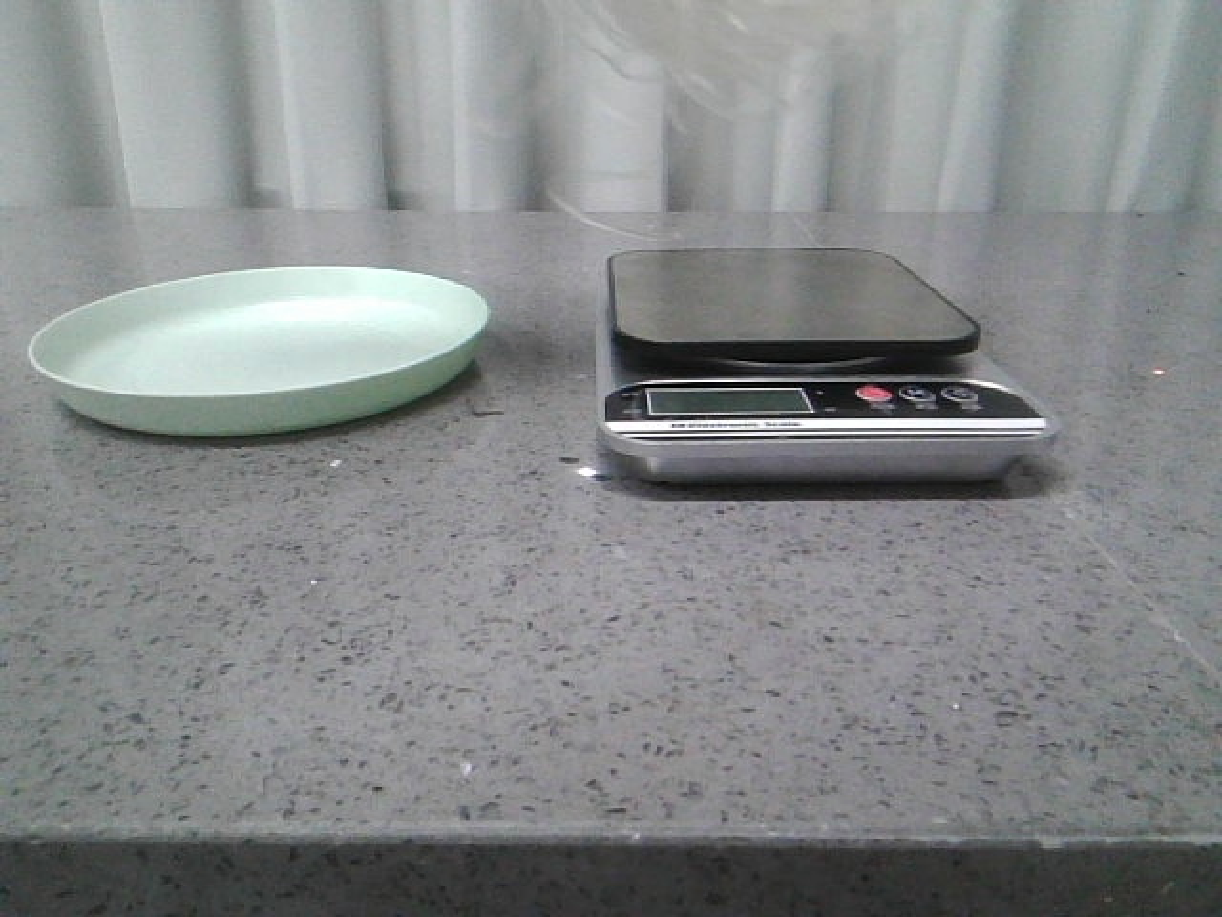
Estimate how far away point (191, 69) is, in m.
0.738
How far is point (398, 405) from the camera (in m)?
0.356
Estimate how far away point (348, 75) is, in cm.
73.4
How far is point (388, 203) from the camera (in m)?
0.817
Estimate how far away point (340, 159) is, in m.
0.752
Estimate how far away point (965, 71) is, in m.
0.722
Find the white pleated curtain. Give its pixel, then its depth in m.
(107, 106), 0.827 m
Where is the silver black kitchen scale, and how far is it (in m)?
(766, 350), 0.331 m
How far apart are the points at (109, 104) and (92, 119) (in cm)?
2.2
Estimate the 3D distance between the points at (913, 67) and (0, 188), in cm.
75.9
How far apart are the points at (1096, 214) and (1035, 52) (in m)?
0.145
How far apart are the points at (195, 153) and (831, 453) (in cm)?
66.8
